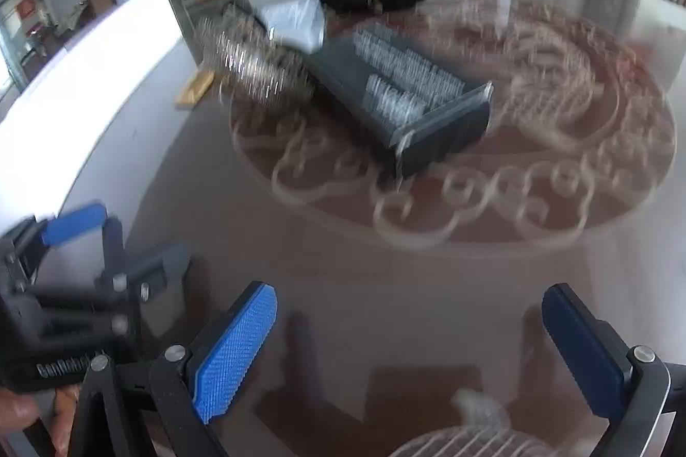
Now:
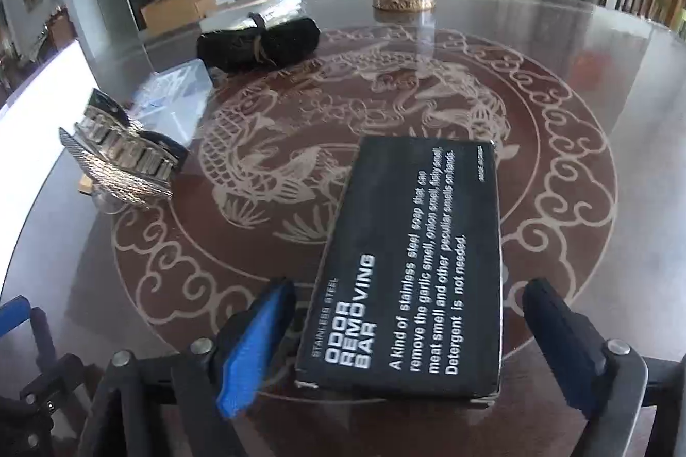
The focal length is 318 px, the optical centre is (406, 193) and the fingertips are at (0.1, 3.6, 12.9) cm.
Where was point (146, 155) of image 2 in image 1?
[286, 59]
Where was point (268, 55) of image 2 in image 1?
[381, 0]
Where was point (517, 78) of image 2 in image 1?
[594, 39]
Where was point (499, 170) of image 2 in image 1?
[591, 100]
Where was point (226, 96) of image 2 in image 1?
[341, 30]
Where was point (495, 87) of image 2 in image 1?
[578, 44]
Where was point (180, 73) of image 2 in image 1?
[299, 4]
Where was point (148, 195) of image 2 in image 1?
[286, 92]
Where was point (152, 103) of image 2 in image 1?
[277, 26]
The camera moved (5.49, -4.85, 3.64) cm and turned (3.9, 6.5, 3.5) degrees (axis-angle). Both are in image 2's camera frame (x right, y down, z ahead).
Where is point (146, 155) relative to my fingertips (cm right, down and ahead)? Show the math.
Same point in image 1: (286, 59)
Lens distortion: too large to triangulate
Depth by eye ≈ 14.7 cm
Right of the camera ≈ -16.2 cm
Down from the camera ≈ -2.4 cm
From the fingertips = (right, down, depth) − fingertips = (-16.2, -2.4, 14.7) − (0.1, 3.6, 12.9) = (-16.3, -6.0, 1.8) cm
Would closing now pinch that exact spot? no
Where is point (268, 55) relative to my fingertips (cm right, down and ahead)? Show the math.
Same point in image 1: (381, 0)
Lens distortion: too large to triangulate
Depth by eye ≈ 24.5 cm
Right of the camera ≈ -12.3 cm
Down from the camera ≈ -12.3 cm
From the fingertips = (right, down, depth) − fingertips = (-12.3, -12.3, 24.5) − (0.1, 3.6, 12.9) = (-12.4, -15.9, 11.6) cm
Would closing now pinch that exact spot? no
